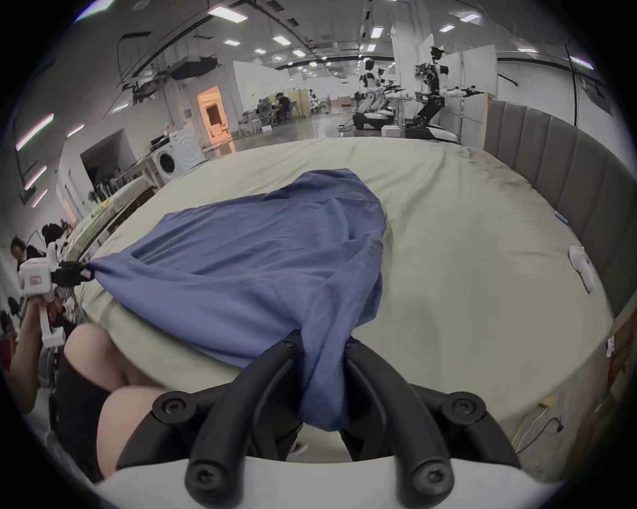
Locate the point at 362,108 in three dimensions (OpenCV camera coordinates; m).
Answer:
(0.893, -3.001, 3.046)

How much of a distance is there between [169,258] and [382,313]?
33.0cm

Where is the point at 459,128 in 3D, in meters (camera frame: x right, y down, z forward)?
(2.428, -2.191, 2.155)

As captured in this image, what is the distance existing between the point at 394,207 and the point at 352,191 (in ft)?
0.342

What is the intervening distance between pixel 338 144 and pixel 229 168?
0.516 meters

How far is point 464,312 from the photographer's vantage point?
18.5cm

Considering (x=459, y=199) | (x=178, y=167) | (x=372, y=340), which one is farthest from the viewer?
(x=178, y=167)

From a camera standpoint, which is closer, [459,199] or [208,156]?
[459,199]

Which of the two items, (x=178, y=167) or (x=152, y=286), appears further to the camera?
(x=178, y=167)

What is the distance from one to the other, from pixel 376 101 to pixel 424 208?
13.743ft

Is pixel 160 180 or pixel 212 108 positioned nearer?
pixel 160 180

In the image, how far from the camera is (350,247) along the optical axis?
20.1 centimetres

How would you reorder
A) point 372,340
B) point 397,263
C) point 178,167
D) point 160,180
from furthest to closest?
point 160,180, point 178,167, point 397,263, point 372,340

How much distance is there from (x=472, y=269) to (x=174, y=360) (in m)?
0.448

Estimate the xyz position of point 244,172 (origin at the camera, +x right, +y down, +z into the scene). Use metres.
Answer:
(-0.285, -0.319, 0.651)

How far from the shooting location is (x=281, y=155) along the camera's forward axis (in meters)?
0.739

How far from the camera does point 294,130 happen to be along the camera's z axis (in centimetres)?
432.3

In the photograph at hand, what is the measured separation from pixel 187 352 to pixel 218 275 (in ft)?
0.378

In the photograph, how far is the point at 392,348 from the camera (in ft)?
0.576

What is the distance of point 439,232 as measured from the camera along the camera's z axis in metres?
0.289

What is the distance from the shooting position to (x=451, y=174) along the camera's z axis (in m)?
0.463

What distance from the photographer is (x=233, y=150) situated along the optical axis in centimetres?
375.8

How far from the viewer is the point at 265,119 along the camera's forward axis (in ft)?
17.528
